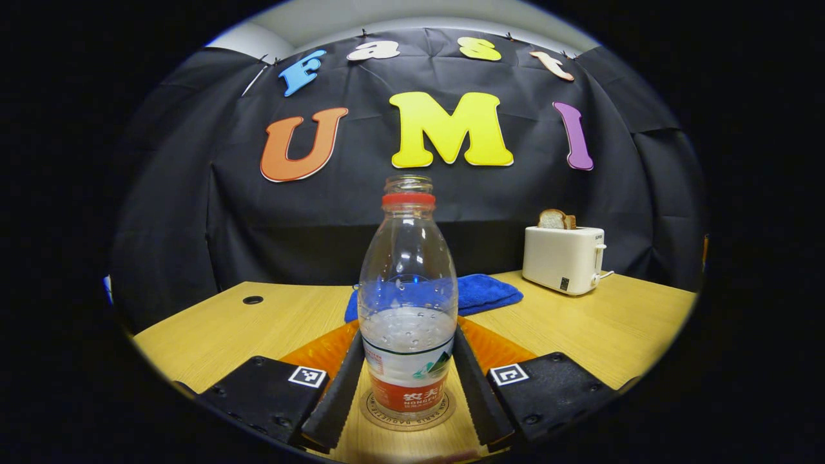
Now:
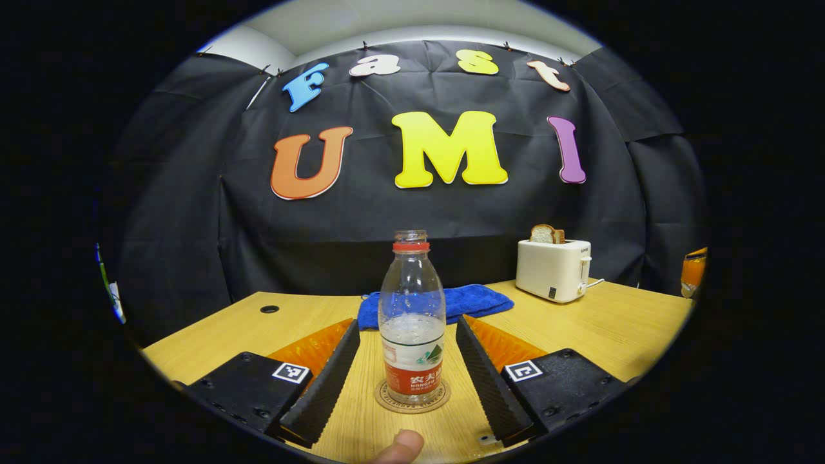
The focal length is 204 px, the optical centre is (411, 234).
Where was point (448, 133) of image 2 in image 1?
[450, 112]
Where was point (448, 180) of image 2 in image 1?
[450, 160]
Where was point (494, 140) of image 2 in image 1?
[498, 122]
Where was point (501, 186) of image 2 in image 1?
[506, 168]
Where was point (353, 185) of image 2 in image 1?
[346, 166]
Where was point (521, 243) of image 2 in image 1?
[528, 230]
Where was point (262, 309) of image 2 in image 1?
[245, 300]
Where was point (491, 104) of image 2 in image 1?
[494, 87]
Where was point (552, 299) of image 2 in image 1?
[563, 291]
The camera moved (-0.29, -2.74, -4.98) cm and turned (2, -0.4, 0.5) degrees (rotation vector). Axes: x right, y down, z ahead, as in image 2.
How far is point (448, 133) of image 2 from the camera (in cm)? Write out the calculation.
Match in image 1: (450, 112)
Lens distortion: too large to triangulate
Estimated depth ≈ 53.3 cm
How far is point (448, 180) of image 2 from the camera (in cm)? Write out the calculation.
Match in image 1: (450, 160)
Lens distortion: too large to triangulate
Estimated depth ≈ 53.4 cm
